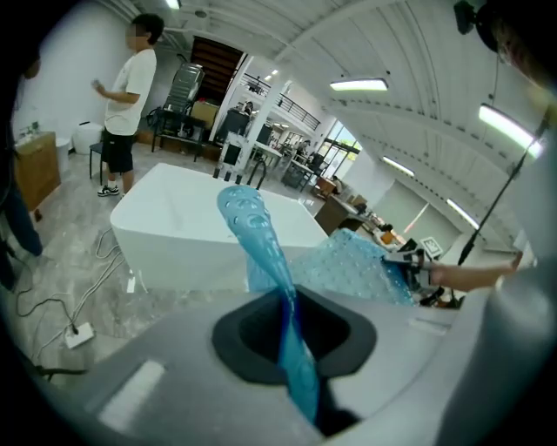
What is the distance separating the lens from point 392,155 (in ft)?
13.18

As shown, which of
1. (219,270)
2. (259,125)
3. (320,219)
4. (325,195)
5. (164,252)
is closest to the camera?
(164,252)

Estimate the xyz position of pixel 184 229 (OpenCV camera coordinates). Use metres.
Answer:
(-0.533, 0.041, 0.600)

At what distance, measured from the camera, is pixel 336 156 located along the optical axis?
727.1cm

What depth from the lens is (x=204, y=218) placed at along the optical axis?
74.2 centimetres

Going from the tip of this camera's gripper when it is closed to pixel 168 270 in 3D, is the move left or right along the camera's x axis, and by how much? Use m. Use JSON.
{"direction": "left", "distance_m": 0.786}

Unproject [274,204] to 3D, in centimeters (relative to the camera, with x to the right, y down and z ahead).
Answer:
(-10.3, -19.0, 140.0)

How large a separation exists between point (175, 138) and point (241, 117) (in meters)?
1.85

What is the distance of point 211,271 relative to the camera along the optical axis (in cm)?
83.9

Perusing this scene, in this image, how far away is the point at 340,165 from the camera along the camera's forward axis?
23.494 feet

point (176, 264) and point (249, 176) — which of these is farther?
point (249, 176)

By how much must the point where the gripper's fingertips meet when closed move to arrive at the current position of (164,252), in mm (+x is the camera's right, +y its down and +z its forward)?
(-702, 122, 483)

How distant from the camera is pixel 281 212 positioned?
4.346ft

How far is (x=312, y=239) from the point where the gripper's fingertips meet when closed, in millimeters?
1111

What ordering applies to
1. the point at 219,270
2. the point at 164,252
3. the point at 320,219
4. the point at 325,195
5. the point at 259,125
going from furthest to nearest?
the point at 325,195
the point at 259,125
the point at 320,219
the point at 219,270
the point at 164,252

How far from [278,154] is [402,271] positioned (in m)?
4.09

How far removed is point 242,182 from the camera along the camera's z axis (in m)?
3.11

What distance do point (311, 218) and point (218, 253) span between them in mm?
1168

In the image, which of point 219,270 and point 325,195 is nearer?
point 219,270

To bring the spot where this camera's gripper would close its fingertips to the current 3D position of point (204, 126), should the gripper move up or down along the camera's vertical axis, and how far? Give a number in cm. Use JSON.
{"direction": "up", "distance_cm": 223.6}

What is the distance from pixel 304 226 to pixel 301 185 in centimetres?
425.0

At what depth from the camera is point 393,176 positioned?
5445 millimetres

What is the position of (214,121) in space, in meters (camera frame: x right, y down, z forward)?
(-1.929, -2.785, 2.862)

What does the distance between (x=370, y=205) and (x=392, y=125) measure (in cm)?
457.9

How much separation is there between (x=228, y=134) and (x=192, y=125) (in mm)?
870

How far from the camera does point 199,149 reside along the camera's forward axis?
9.728 feet

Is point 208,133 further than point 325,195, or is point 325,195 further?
point 325,195
